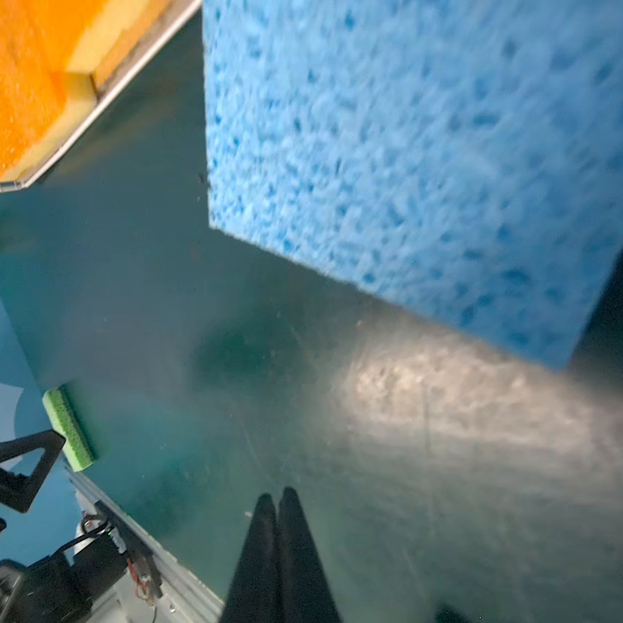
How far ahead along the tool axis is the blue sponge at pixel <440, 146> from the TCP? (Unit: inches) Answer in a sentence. The remaining forward travel before the fingers are even with the blue sponge at pixel <440, 146> is 1.2 in.
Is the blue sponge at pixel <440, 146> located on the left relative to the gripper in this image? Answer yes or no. no
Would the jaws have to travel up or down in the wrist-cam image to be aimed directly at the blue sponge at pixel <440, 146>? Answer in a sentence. From the wrist cam's viewpoint, getting the tool on the blue sponge at pixel <440, 146> means going up.
